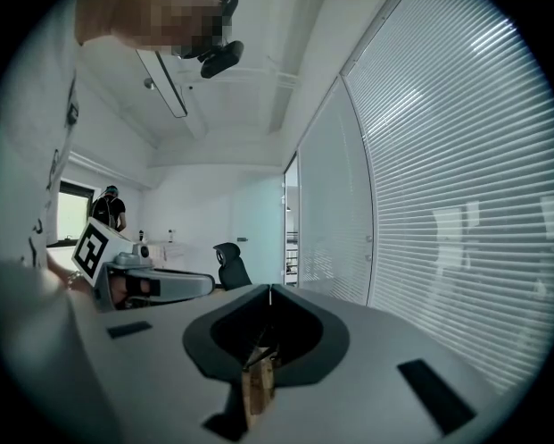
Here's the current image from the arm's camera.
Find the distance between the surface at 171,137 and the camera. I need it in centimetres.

Roughly 237.2 centimetres.

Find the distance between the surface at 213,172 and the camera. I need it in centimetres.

Roughly 252.3 centimetres.

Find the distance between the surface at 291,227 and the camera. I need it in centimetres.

Roughly 280.1 centimetres.

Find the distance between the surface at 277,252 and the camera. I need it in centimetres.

Roughly 265.7 centimetres.

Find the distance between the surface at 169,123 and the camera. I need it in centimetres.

Roughly 199.1 centimetres.

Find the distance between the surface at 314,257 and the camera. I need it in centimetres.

Roughly 129.3 centimetres.

